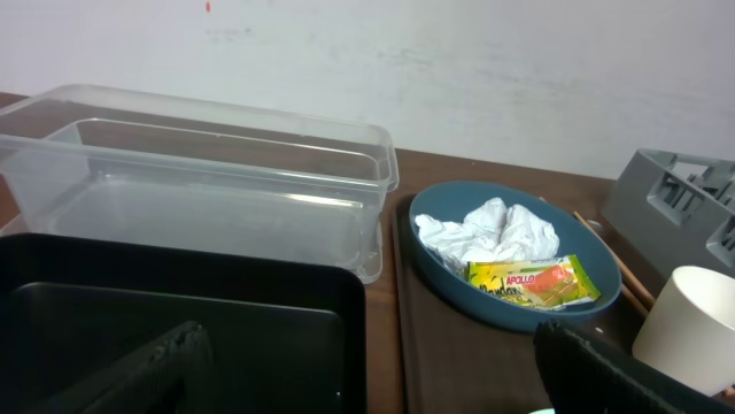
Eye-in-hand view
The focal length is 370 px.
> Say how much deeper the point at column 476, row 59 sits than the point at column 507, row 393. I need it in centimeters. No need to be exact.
28
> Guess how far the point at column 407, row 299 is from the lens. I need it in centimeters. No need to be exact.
34
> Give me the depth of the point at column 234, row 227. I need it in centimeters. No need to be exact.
32
